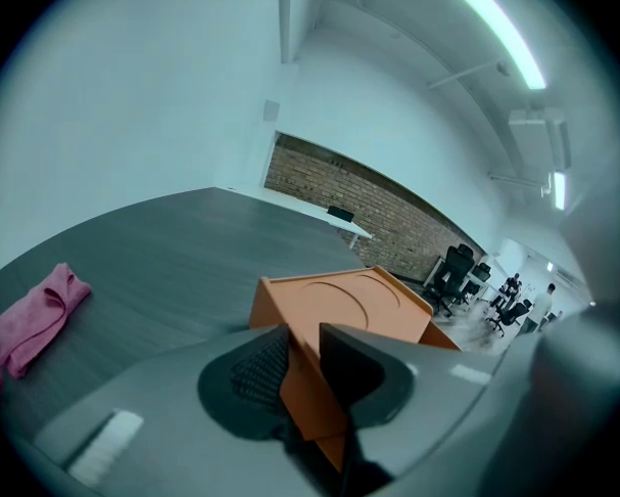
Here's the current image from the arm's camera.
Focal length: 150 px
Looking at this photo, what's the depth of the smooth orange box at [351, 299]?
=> About 17 cm.
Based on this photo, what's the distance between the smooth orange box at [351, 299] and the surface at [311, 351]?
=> I'd say 9 cm.
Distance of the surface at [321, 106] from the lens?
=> It's 128 cm away.
